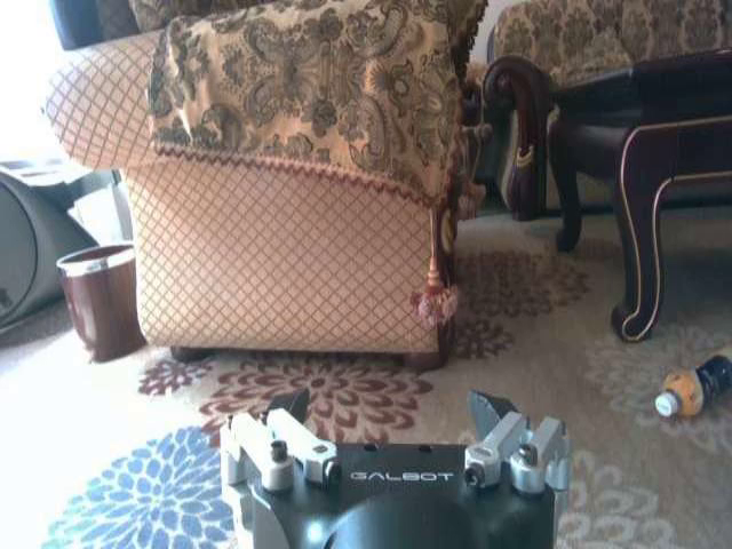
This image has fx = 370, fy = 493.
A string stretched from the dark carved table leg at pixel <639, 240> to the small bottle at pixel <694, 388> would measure 29.9 cm.
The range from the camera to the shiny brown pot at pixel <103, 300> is 112.1 cm.
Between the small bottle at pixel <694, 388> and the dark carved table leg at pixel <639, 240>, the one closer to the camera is the small bottle.
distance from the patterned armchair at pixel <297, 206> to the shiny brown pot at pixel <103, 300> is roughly 70.0 cm
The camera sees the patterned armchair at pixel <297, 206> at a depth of 89.4 cm.
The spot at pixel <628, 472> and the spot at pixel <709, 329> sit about 53.9 cm from each other.
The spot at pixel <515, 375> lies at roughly 87.0 cm from the camera.
